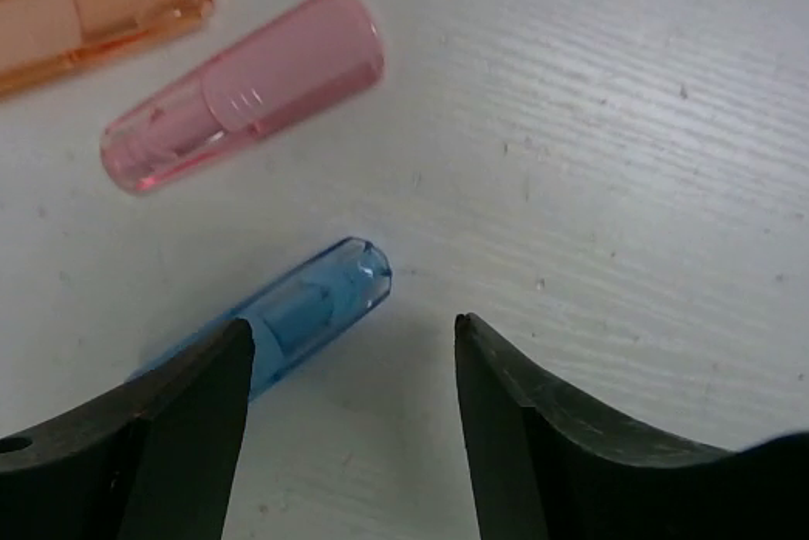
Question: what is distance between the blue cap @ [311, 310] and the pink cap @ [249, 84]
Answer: Just about 6.3 cm.

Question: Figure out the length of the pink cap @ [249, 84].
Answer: 8.5 cm.

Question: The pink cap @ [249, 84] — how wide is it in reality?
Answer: Looks like 2.6 cm.

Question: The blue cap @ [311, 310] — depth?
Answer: The camera is 16.6 cm from the blue cap @ [311, 310].

